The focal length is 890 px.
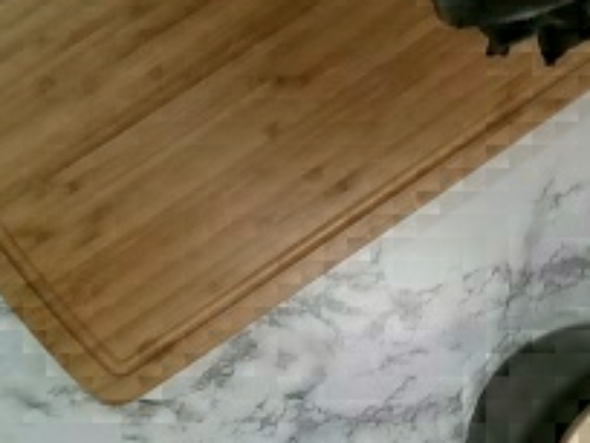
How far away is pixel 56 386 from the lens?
1.808 ft

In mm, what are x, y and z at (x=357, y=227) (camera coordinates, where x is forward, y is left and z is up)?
(532, -37, -3)

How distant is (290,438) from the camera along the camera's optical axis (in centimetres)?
54.3

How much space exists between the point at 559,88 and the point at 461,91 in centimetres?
6.0

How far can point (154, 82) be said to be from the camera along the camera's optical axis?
535 millimetres

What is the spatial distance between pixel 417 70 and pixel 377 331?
0.16 metres

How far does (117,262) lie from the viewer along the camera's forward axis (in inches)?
21.03

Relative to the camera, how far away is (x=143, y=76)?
21.09 inches

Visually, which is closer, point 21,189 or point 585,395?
point 585,395

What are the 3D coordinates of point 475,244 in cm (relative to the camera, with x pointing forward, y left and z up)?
(54.2, -11.1, -1.4)

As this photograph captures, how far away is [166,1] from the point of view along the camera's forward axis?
537 millimetres

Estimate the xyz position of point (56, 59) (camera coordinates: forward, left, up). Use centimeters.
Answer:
(53.9, 14.0, 9.6)

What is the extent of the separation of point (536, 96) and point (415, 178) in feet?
0.29

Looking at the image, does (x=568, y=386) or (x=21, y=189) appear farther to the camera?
(x=21, y=189)

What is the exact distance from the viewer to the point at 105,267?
53.4 centimetres

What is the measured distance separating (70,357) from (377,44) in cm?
25.7

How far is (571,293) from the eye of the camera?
1.768 feet

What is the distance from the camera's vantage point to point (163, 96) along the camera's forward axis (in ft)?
1.75

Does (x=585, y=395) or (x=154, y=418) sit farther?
(x=154, y=418)

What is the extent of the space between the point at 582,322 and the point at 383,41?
0.692ft

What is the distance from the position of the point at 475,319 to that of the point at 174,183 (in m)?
0.20
